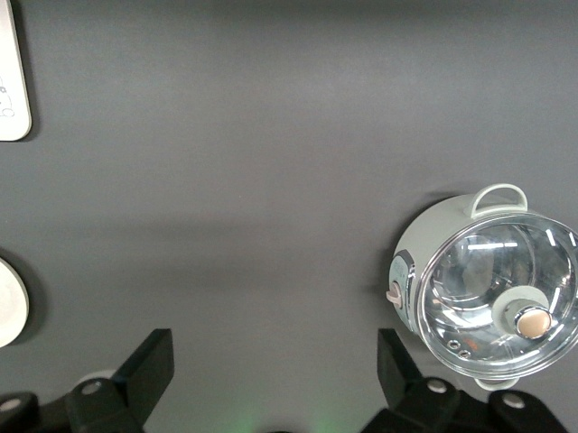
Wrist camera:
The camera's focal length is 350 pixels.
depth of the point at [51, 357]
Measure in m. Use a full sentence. The point at [51, 357] lies at roughly 0.645 m from the camera.
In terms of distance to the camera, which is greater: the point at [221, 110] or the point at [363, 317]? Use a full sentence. Checking the point at [221, 110] against the point at [363, 317], the farther from the camera turns out to be the point at [363, 317].
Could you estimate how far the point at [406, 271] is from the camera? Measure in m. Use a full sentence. The depth at the point at [406, 271] is 0.488 m.
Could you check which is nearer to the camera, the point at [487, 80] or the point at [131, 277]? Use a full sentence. From the camera's viewpoint, the closer of the point at [487, 80] and the point at [131, 277] is the point at [487, 80].
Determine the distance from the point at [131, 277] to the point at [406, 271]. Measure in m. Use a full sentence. In the real scene, the point at [131, 277] and the point at [406, 271] are separated by 0.454 m, point to point.
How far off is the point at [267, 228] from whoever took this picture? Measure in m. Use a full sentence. The camera is separated from the point at [267, 228] by 0.578 m.
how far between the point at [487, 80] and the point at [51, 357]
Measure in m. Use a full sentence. The distance from the point at [487, 80] to the point at [51, 357] is 0.882 m.
